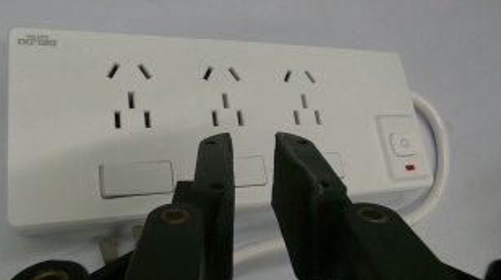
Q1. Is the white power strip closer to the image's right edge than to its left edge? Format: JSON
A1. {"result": "no"}

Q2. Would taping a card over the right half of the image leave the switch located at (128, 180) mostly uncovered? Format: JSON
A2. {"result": "yes"}

